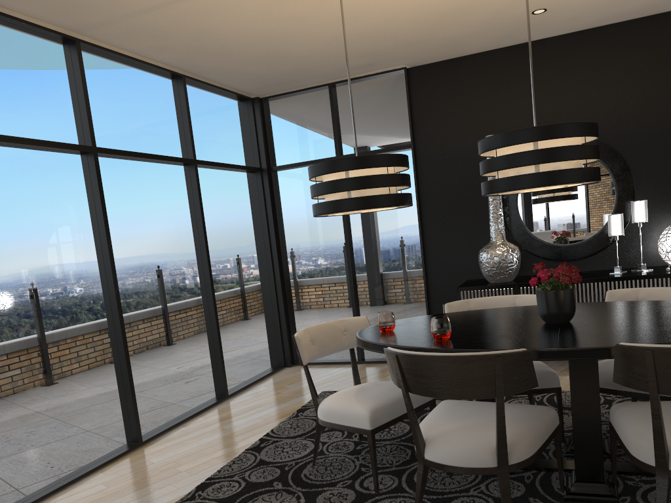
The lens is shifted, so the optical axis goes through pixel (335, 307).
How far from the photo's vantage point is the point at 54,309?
3.49 metres

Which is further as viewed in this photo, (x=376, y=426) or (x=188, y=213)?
(x=188, y=213)

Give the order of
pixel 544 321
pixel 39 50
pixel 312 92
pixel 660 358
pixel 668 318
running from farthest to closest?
pixel 312 92 > pixel 39 50 > pixel 544 321 > pixel 668 318 > pixel 660 358

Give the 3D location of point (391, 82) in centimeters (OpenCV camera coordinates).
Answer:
(52, -206, 532)

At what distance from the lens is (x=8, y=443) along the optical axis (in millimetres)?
3167

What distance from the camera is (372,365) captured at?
571 centimetres

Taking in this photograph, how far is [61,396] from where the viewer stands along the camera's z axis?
351 cm

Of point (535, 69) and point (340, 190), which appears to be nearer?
point (340, 190)

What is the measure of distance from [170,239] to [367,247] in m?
1.97

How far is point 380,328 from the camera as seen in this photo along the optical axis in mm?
3065

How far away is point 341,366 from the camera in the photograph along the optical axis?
5809mm

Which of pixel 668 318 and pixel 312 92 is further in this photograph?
pixel 312 92

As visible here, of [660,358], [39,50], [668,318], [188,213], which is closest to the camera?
[660,358]

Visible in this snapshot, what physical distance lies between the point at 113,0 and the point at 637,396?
3539 millimetres

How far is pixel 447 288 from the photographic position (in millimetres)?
5431

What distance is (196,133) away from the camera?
16.1ft

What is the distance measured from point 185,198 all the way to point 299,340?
7.20 feet

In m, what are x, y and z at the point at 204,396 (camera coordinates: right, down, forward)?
(-1.09, 0.75, 4.81)

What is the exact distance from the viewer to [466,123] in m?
5.14

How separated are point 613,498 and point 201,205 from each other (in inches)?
145

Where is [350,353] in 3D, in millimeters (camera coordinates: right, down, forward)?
(94, 287, 3520)

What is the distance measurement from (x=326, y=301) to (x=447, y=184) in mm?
1659

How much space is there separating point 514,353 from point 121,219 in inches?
117
